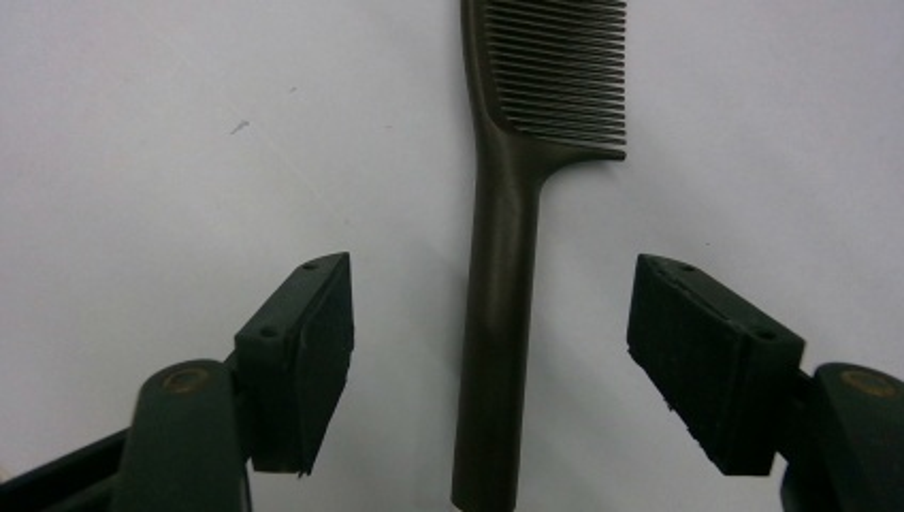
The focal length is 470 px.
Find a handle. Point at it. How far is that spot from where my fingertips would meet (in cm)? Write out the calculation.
Where the fingertips would meet: at (487, 282), depth ≈ 11.2 cm
Handle: at (499, 282), depth ≈ 13.0 cm
Forward = object depth − fingertip depth = 13.0 − 11.2 = 1.8 cm
Right of the fingertips ≈ 0.5 cm
Down from the fingertips ≈ 0.1 cm
Distance = √(forward² + right² + down²) = √(1.8² + 0.5² + 0.1²) = 1.9 cm
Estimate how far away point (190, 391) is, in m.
0.06
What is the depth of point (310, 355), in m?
0.07
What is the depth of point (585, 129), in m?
0.14
